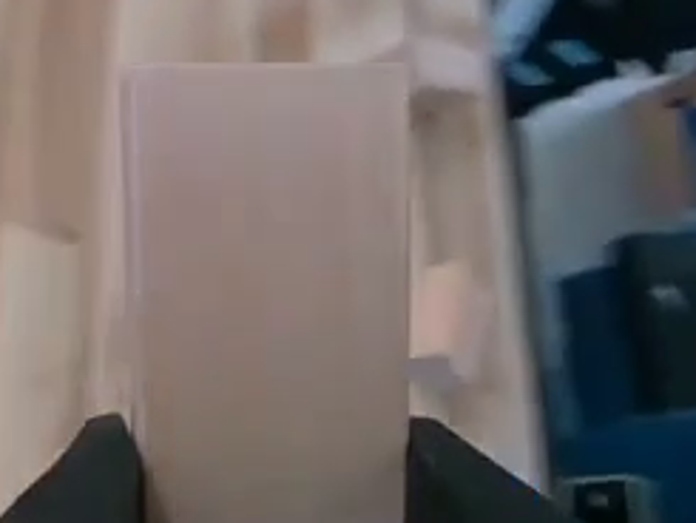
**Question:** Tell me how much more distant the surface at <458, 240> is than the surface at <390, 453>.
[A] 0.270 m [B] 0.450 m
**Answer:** [B] 0.450 m

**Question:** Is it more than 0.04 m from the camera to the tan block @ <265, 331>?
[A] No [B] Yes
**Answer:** [B] Yes

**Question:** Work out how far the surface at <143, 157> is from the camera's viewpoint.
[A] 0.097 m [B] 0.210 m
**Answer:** [A] 0.097 m

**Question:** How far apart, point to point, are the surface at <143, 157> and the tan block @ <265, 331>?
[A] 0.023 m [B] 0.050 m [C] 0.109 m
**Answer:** [A] 0.023 m

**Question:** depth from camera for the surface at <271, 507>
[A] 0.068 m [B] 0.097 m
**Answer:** [B] 0.097 m

